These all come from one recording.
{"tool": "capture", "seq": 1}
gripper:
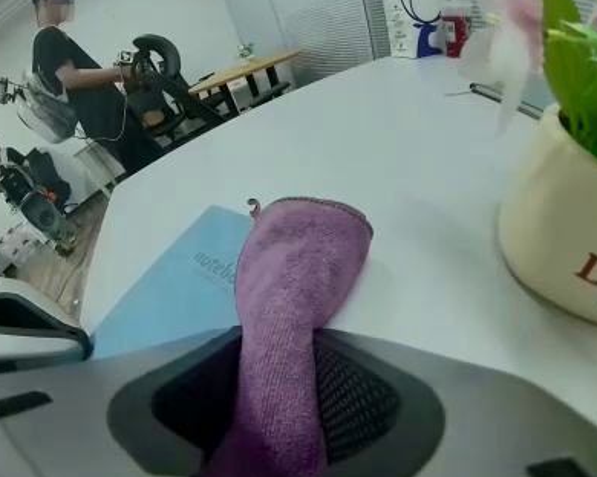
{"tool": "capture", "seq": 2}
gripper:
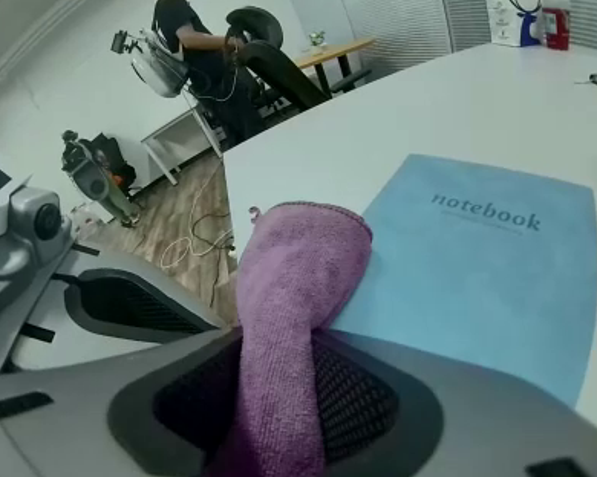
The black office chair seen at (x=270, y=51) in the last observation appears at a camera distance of 46.6 cm.
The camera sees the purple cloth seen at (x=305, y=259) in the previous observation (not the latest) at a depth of 11.0 cm.
